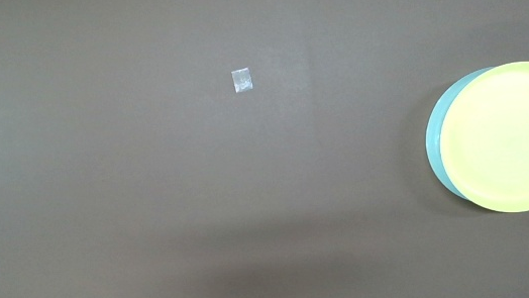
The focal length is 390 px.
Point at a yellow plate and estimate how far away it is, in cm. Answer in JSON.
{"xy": [497, 139], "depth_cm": 49.8}
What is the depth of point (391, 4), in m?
0.506
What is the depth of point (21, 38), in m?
0.563
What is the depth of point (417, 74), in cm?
51.5
